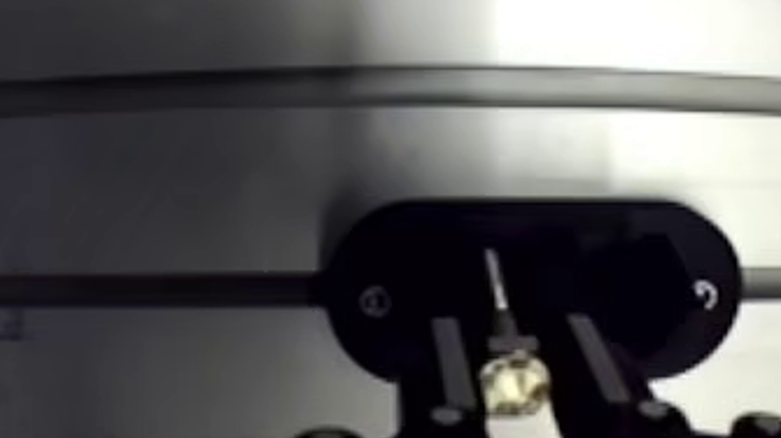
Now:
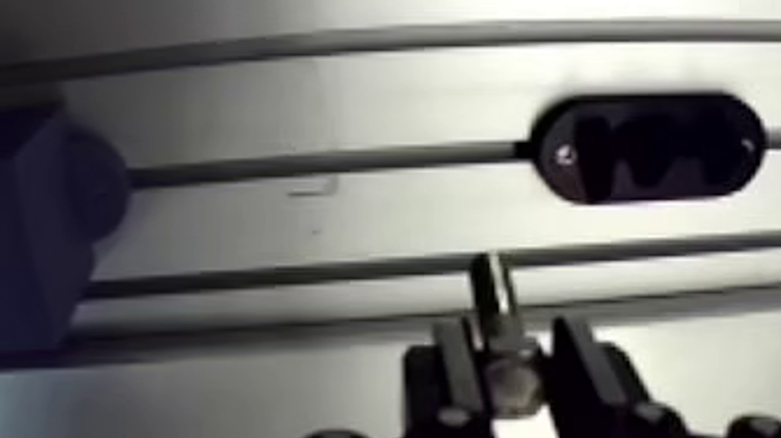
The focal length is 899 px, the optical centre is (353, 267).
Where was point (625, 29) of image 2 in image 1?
[499, 89]
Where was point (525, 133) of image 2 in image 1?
[316, 262]
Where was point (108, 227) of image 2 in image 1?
out of view
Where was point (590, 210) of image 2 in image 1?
hidden
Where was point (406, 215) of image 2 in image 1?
[131, 382]
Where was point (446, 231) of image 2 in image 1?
[194, 413]
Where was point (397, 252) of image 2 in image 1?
out of view
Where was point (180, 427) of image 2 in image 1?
out of view
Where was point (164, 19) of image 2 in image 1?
out of view
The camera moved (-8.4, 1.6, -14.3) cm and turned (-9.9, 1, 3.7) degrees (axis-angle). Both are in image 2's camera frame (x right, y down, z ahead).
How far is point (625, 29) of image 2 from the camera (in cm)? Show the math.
In image 1: (499, 89)
Lens distortion: too large to triangulate
Depth ≈ 34.7 cm
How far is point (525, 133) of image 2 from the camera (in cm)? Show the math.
In image 1: (316, 262)
Lens distortion: small
With the camera's turn undone = (316, 262) rotated by (9.9, -1, -3.7) degrees = (294, 108)
Parallax in x = 294 − 525 = -231 px
Pixels from centre = 294 − 353 = -59 px
Depth = (focal length × move right − pixels from centre × move ahead) ÷ parallax = (899 × (-8.4) − (-59) × (-14.3)) ÷ (-231) = (-7551.6 − 843.7) ÷ (-231) = -8395.3 ÷ (-231) = 36.3 cm
